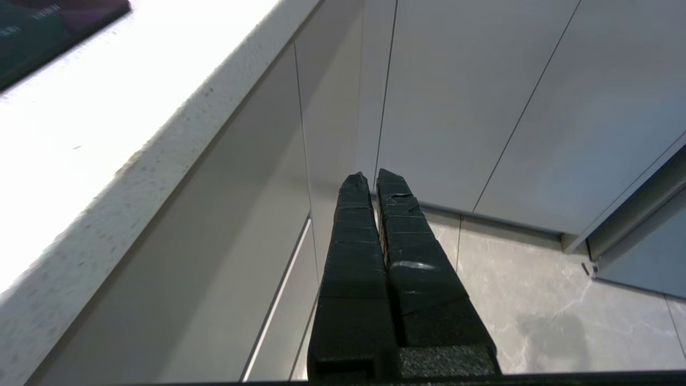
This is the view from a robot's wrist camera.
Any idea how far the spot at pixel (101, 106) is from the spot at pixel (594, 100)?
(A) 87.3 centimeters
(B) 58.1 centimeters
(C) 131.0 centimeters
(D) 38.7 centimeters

(A)

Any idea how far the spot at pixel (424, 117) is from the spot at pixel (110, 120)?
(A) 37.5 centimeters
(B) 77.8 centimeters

(B)

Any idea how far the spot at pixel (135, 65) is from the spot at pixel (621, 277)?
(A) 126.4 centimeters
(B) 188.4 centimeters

(A)

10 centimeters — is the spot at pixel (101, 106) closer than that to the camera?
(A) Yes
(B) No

(B)

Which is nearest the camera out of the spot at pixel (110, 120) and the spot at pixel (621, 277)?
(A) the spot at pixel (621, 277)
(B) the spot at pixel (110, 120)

(B)

